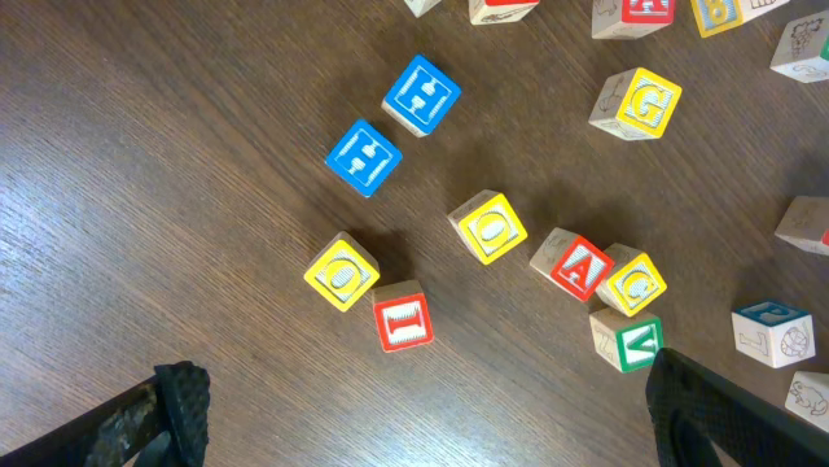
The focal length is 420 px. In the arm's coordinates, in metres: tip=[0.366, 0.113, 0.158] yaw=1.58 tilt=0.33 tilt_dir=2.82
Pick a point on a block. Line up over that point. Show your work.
Block: at (485, 221)
Spot straight below the gripper: (382, 250)
Error right in the picture ~ 0.055 m
Error up in the picture ~ 0.021 m
Picture right, in the arm's axes = (cos(yaw), sin(yaw)) = (cos(1.58), sin(1.58)) = (-0.009, 1.000)
Picture up, in the arm's axes = (-sin(yaw), cos(yaw)) = (-1.000, -0.009)
Move = error right * picture right + error up * picture up = 0.055 * (-0.009, 1.000) + 0.021 * (-1.000, -0.009) = (-0.021, 0.055) m
Goal = tip + move = (0.366, 0.113) + (-0.021, 0.055) = (0.345, 0.168) m
Length of the move = sqrt((-0.021)**2 + 0.055**2) = 0.059 m
Lined up before the move (within 0.02 m)? 0.059 >= 0.02, so no
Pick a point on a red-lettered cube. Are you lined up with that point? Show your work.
Red-lettered cube: at (567, 260)
Spot straight below the gripper: (382, 250)
Error right in the picture ~ 0.106 m
Error up in the picture ~ -0.001 m
Picture right, in the arm's axes = (cos(yaw), sin(yaw)) = (cos(1.58), sin(1.58)) = (-0.009, 1.000)
Picture up, in the arm's axes = (-sin(yaw), cos(yaw)) = (-1.000, -0.009)
Move = error right * picture right + error up * picture up = 0.106 * (-0.009, 1.000) + (-0.001) * (-1.000, -0.009) = (0.000, 0.106) m
Goal = tip + move = (0.366, 0.113) + (0.000, 0.106) = (0.366, 0.219) m
Length of the move = sqrt(0.000**2 + 0.106**2) = 0.106 m
Lined up (within 0.02 m)? 0.106 >= 0.02, so no
